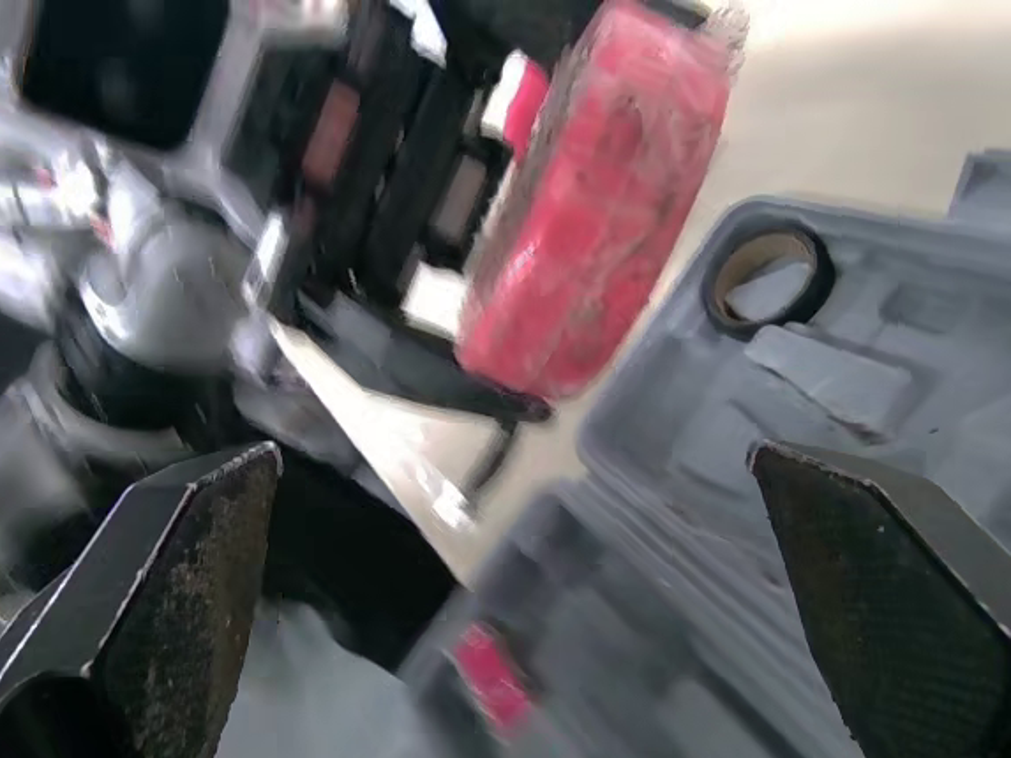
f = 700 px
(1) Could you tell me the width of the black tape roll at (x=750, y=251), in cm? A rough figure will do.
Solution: 4 cm
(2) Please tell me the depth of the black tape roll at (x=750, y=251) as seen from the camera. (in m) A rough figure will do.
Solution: 0.25 m
